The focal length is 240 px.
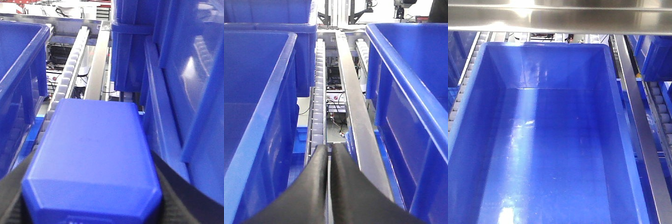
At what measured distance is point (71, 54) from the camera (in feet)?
2.67

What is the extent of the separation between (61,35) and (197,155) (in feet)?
2.97

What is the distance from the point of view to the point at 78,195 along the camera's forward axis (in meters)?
0.07

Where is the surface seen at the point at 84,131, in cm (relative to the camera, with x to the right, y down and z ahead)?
(-1.2, 0.8, 10.4)

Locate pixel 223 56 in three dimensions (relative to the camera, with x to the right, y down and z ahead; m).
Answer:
(0.083, -0.042, 0.191)

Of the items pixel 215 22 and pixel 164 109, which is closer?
pixel 215 22

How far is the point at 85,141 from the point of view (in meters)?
0.10

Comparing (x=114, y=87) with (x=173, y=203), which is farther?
(x=114, y=87)

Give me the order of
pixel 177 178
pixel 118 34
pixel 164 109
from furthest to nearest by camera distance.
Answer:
pixel 118 34 → pixel 164 109 → pixel 177 178

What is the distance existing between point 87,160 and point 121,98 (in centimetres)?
55.4

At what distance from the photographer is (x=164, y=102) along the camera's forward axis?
338 mm

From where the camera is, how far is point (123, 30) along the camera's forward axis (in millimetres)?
518

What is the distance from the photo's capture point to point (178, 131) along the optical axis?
300mm

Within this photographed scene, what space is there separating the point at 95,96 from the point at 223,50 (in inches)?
15.98

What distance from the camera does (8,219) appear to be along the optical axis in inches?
2.54

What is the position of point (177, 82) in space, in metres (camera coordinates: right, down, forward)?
(0.086, -0.039, 0.327)

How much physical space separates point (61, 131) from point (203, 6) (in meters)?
0.23

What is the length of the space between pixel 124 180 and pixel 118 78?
1.774 feet

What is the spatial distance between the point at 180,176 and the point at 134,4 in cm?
47.3

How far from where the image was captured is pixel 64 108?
12.4cm

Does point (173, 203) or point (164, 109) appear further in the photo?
point (164, 109)

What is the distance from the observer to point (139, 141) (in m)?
0.10

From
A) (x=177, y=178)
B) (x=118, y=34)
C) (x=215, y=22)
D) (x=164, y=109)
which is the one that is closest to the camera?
(x=177, y=178)
